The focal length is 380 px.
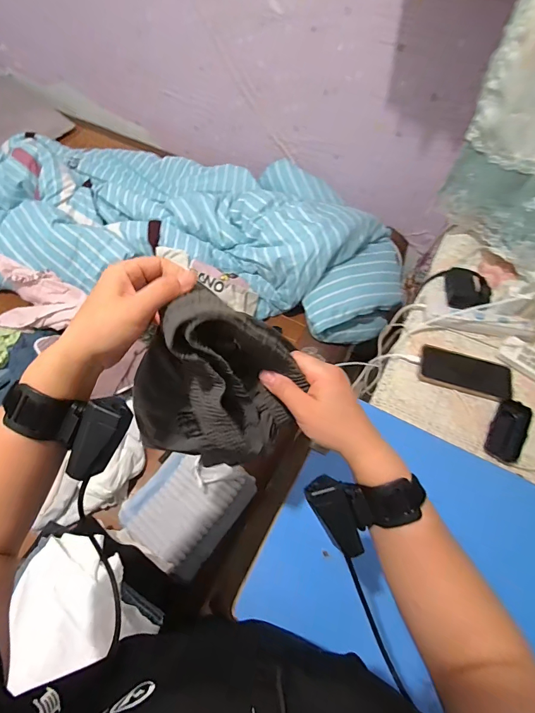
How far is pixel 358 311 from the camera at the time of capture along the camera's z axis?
1090 mm

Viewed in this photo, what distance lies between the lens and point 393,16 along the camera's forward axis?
0.97 m

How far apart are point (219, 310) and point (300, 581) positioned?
40.2 cm

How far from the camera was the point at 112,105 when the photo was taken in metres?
1.50

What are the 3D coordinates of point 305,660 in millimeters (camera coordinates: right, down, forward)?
(23, 192, 227)

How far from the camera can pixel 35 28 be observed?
1.45m

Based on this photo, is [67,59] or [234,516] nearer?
[234,516]

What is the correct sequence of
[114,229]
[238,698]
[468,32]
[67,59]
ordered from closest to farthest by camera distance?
[238,698], [468,32], [114,229], [67,59]

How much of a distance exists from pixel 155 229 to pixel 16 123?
3.677ft

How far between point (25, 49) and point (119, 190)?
0.92m

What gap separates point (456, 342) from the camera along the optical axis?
78.7cm

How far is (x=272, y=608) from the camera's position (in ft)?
1.60

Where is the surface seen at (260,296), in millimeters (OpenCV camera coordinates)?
(-32, -170, 1132)

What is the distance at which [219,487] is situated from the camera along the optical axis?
0.81 metres

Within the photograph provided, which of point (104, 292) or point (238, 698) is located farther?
point (104, 292)

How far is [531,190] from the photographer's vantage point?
763 mm

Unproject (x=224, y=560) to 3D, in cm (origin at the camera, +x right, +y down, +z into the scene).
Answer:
(-11.1, 51.3, 89.5)

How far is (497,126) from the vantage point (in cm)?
73.4

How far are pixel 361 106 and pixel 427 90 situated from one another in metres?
0.18

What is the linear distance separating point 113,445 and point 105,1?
1.65 metres

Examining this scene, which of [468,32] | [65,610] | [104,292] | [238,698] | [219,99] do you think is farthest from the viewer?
[219,99]

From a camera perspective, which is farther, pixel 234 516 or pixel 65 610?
pixel 234 516

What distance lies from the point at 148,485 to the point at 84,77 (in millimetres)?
1616
